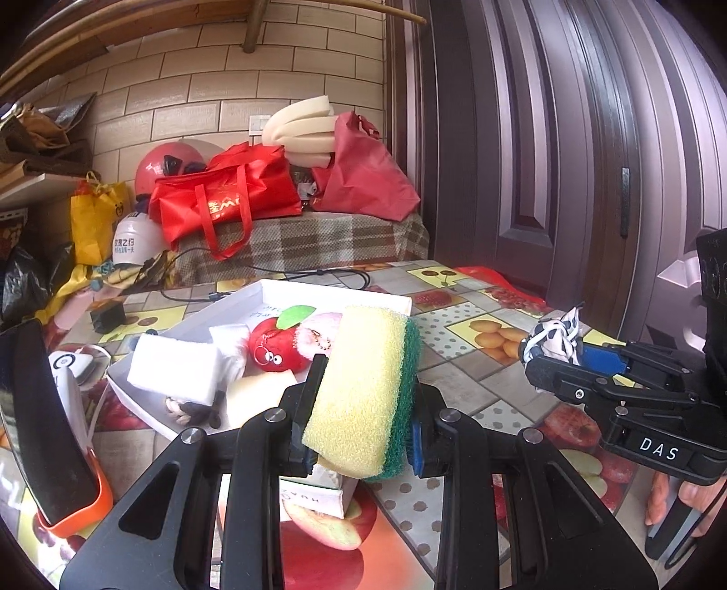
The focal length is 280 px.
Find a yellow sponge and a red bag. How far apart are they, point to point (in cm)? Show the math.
Yellow sponge: pixel (352, 416), depth ~ 7.2 cm
Red bag: pixel (246, 183), depth ~ 59.8 cm
Difference in the image plane ~ 41.3 cm
Depth difference = 59.8 - 7.2 = 52.6 cm
Distance = sqrt(difference in the image plane**2 + depth difference**2) = sqrt(41.3**2 + 52.6**2) = 66.9 cm
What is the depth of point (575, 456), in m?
0.153
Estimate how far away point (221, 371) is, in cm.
21.8
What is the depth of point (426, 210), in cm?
87.8
